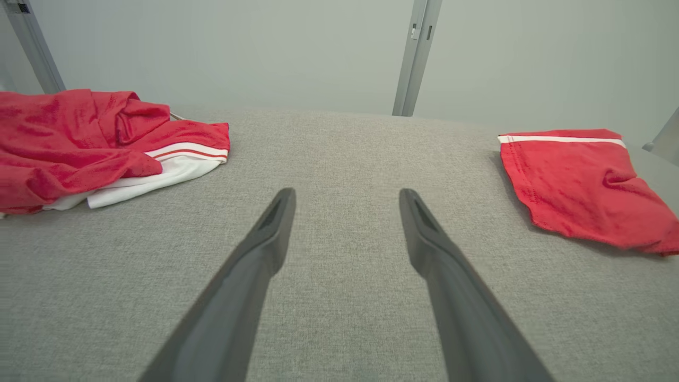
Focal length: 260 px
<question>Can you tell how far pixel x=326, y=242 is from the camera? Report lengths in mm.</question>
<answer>Roughly 221 mm</answer>
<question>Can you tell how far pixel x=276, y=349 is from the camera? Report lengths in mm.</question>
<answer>Roughly 162 mm</answer>
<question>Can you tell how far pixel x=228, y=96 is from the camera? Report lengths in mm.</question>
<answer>Roughly 765 mm</answer>
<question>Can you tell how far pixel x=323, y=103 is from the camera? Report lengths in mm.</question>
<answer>Roughly 790 mm</answer>
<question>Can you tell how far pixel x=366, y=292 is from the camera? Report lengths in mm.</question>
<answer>Roughly 192 mm</answer>
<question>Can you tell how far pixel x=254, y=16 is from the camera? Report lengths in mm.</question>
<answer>Roughly 649 mm</answer>
